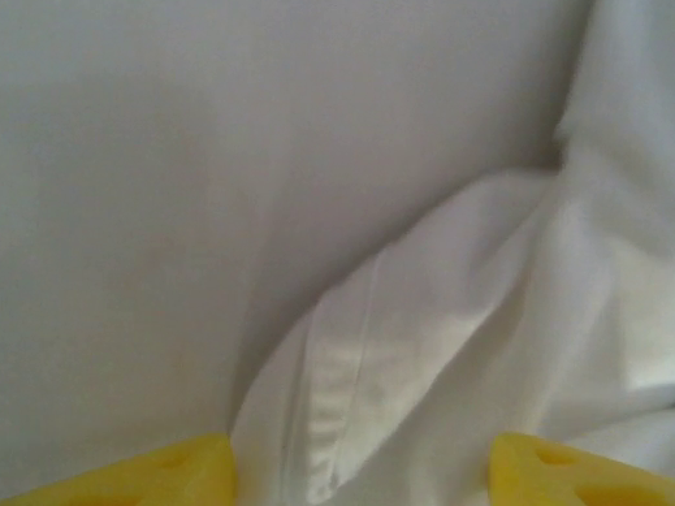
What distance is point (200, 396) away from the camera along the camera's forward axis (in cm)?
10.0

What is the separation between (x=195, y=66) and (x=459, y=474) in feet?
0.295

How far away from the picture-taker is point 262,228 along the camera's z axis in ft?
0.322

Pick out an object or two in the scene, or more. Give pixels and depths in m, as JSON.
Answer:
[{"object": "t-shirt", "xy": [367, 386], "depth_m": 0.096}]

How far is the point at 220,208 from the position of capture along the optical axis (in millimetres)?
95

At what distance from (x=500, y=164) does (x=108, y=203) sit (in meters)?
0.081

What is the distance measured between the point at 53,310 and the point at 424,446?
7.2 cm

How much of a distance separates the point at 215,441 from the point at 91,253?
38 millimetres

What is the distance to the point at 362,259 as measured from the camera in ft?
0.351

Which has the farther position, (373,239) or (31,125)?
(373,239)

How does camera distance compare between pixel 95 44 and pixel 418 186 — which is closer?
pixel 95 44

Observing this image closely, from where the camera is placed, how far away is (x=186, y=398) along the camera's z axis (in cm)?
9.9

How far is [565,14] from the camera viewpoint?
11.4 centimetres

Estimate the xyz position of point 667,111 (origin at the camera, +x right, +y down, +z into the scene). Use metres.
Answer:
(0.066, -0.028, 0.101)

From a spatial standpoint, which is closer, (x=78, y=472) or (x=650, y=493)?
(x=650, y=493)

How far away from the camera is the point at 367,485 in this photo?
0.097 meters

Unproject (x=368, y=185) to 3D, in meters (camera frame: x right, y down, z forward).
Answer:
(0.006, -0.014, 0.104)

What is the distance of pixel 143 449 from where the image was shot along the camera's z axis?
9.8 cm
